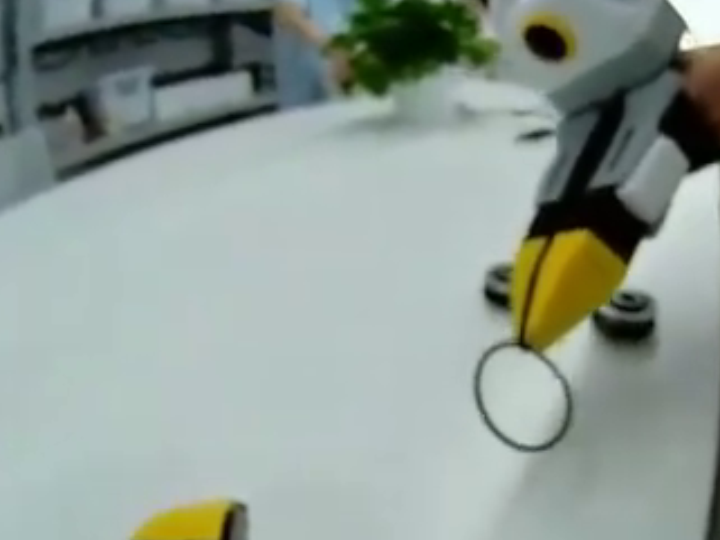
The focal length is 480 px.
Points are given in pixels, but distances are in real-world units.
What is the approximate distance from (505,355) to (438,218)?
226 mm

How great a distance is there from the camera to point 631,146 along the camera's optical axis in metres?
0.16

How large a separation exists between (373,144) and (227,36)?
2550 mm

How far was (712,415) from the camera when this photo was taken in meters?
0.18

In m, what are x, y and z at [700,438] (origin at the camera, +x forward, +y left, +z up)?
(0.174, -0.157, -0.082)

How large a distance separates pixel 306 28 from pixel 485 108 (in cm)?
91.0

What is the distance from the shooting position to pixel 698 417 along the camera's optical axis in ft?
0.61

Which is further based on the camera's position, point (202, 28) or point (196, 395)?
point (202, 28)

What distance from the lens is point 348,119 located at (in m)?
1.10

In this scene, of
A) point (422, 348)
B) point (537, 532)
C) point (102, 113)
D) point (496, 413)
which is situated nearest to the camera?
point (537, 532)

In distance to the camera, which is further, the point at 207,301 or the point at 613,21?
the point at 207,301

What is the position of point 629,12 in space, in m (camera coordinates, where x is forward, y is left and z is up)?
(0.156, -0.105, 0.112)

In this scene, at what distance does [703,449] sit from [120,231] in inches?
24.24

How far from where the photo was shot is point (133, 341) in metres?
0.32

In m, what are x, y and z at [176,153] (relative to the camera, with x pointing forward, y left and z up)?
(0.988, 0.420, 0.251)

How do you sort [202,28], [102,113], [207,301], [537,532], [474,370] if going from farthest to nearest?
1. [202,28]
2. [102,113]
3. [207,301]
4. [474,370]
5. [537,532]

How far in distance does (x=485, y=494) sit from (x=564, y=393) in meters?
0.08

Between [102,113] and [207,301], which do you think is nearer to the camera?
[207,301]

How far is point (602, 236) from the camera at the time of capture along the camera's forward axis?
161 mm

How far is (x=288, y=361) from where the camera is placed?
0.28 metres

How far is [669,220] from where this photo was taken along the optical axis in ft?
1.35

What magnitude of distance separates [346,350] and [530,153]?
0.53 metres

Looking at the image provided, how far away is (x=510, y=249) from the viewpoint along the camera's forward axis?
38.2cm
